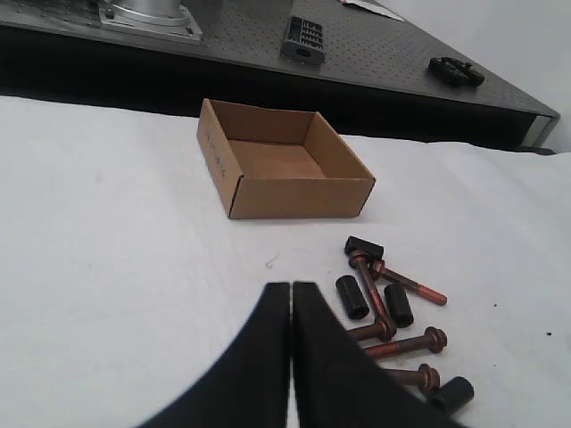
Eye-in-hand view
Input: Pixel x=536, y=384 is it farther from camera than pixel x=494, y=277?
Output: no
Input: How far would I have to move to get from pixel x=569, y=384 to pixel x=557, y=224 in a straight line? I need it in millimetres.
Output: 302 mm
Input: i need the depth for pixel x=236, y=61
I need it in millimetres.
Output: 581 mm
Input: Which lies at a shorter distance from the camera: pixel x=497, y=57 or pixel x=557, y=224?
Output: pixel x=557, y=224
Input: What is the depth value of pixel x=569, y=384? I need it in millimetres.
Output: 357 mm
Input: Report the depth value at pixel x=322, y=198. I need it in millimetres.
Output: 429 mm
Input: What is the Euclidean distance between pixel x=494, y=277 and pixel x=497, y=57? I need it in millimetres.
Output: 720 mm
